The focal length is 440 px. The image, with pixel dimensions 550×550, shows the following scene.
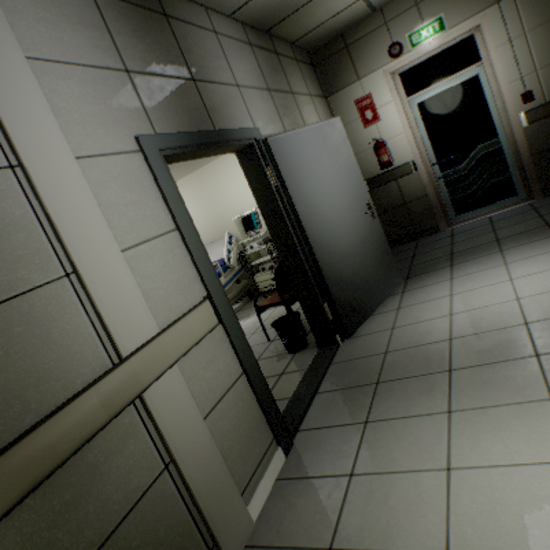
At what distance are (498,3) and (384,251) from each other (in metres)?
3.66

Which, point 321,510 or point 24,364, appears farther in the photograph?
point 321,510

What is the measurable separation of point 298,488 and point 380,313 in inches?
102

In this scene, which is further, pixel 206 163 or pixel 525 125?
pixel 206 163

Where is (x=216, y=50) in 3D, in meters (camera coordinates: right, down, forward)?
(-0.54, -1.94, 3.90)

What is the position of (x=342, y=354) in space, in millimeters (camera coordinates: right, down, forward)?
(587, 744, 4094)

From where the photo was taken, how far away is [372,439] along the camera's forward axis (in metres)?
2.68

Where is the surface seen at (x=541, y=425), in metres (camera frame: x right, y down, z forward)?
(1.29, 0.75, 2.30)

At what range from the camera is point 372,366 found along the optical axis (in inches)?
143

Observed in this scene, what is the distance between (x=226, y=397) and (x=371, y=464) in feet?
2.88

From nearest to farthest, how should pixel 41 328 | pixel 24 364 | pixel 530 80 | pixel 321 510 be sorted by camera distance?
pixel 24 364 → pixel 41 328 → pixel 321 510 → pixel 530 80

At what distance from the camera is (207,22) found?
3.93 meters

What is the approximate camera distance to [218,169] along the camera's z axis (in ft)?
26.6

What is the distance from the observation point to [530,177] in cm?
663

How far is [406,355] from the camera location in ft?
11.7

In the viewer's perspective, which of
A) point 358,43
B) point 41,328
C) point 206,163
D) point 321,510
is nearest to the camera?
point 41,328

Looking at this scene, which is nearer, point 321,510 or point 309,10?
point 321,510

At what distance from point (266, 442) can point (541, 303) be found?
7.74 ft

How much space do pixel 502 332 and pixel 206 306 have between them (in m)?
2.20

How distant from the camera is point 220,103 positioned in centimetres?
364

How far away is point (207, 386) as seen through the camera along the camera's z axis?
2.37 m

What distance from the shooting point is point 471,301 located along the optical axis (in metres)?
4.14

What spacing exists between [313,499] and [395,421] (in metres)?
0.75
